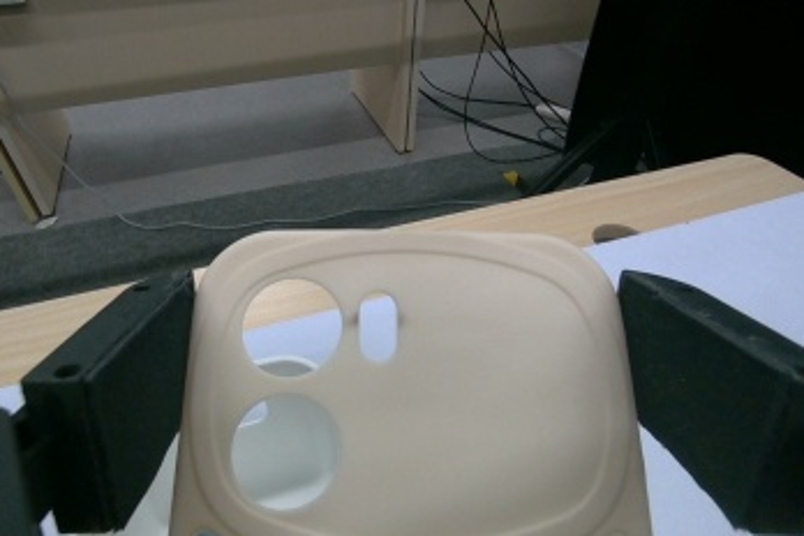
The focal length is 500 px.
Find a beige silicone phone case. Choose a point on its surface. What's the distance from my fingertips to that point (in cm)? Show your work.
Where the fingertips would meet: at (405, 294), depth ≈ 11.4 cm
Beige silicone phone case: at (463, 440), depth ≈ 8.6 cm
Forward = object depth − fingertip depth = 8.6 − 11.4 = -2.8 cm
Right of the fingertips ≈ 0.8 cm
Down from the fingertips ≈ 2.3 cm
Distance = √(forward² + right² + down²) = √((-2.8)² + 0.8² + 2.3²) = 3.7 cm
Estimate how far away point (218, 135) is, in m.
1.947
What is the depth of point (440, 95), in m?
2.153
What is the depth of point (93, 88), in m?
1.427
